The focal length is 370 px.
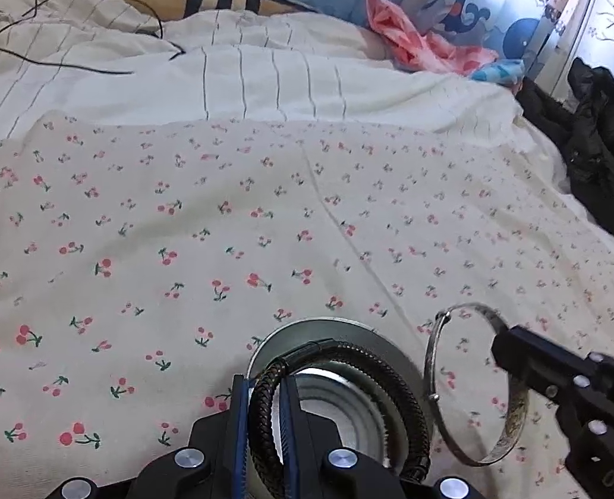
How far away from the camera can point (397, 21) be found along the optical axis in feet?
2.594

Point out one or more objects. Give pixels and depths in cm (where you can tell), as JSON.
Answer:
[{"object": "thin black cable", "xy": [35, 13]}, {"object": "rumpled striped duvet", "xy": [236, 80], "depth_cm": 48.0}, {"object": "black jacket", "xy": [611, 157]}, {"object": "cherry-print sheet", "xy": [119, 239], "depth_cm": 23.0}, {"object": "metal tin", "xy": [362, 423], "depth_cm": 16.5}]

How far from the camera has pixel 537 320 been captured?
300 millimetres

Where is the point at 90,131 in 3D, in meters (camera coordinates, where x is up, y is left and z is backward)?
(0.130, 0.219, -0.320)

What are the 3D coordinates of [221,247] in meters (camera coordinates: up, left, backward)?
(0.002, 0.062, -0.261)

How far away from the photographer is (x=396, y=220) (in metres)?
0.351

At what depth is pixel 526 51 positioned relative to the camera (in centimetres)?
101.0

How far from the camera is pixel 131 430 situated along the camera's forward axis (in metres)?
0.142

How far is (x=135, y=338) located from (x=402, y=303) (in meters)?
0.188

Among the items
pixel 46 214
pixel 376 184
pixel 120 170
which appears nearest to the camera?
pixel 46 214

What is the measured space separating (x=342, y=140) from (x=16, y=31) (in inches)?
22.51

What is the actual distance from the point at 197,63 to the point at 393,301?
42.1cm

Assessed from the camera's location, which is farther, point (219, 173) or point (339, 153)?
point (339, 153)

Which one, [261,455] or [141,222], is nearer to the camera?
[261,455]

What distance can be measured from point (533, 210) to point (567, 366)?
0.487 metres

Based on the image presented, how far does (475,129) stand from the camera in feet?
2.212

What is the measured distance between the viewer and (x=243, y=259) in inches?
10.16

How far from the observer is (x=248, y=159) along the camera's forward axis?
0.325 metres
